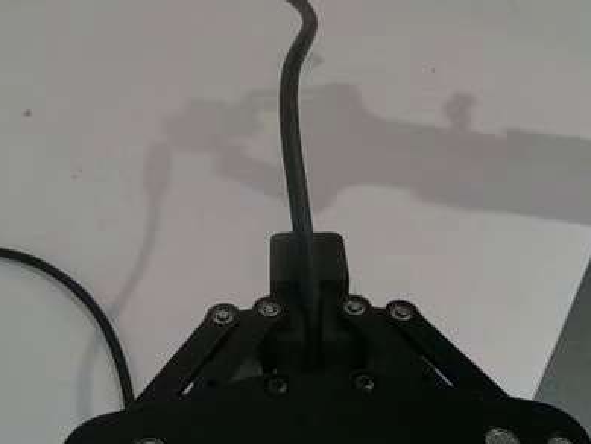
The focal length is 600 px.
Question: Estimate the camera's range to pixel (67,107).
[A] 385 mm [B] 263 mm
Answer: A

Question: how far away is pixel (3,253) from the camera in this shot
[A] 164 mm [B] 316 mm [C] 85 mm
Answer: B

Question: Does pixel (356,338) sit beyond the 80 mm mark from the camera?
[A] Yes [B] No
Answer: A

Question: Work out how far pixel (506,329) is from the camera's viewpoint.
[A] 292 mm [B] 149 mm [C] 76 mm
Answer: A

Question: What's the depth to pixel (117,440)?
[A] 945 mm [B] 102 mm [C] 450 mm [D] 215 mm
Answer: B

